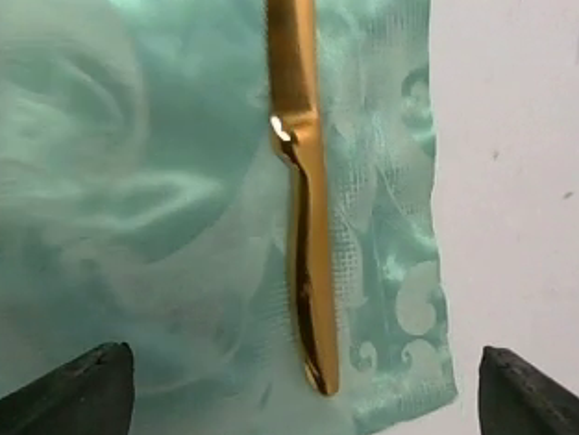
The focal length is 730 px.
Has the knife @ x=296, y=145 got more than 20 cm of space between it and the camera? Yep.
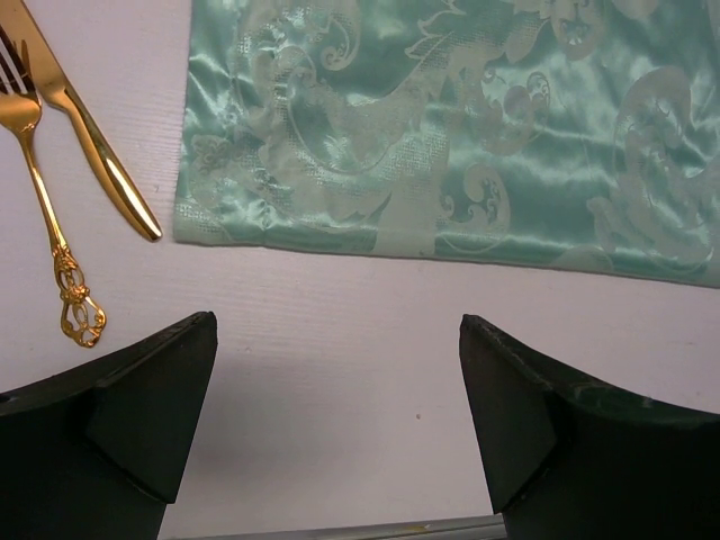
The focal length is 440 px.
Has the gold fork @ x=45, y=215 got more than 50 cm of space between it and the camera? Nope.
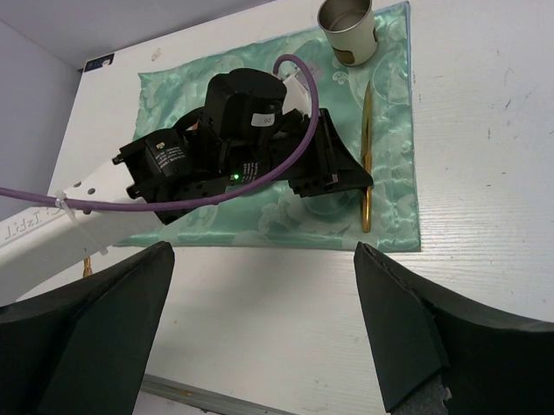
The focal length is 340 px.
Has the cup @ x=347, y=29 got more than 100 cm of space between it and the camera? Nope.
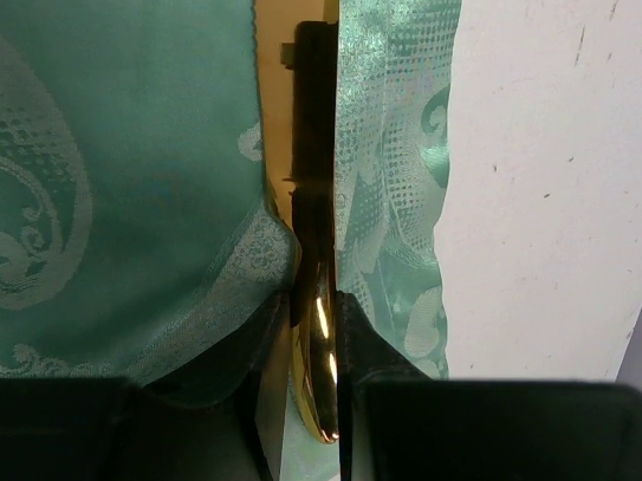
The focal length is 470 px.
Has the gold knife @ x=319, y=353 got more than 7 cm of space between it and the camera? Yep.
